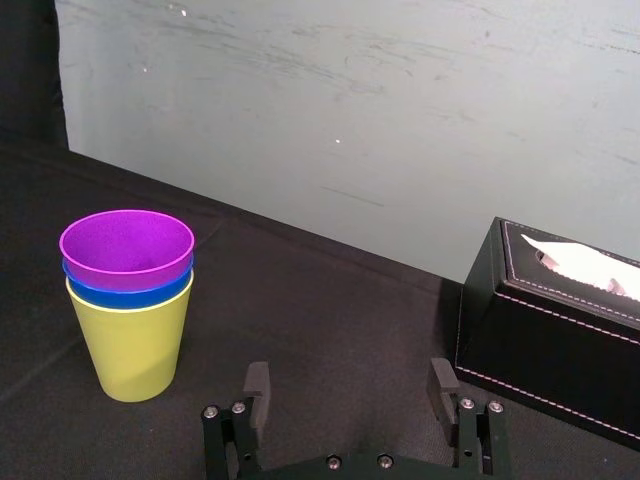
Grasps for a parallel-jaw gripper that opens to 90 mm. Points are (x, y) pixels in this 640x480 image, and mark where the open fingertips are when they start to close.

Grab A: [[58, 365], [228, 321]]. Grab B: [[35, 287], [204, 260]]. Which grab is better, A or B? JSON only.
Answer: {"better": "B", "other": "slips"}

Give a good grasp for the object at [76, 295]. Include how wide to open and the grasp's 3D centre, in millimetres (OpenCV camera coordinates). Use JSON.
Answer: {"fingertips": [[42, 290], [211, 276]], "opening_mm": 84, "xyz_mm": [-105, 20, 215]}

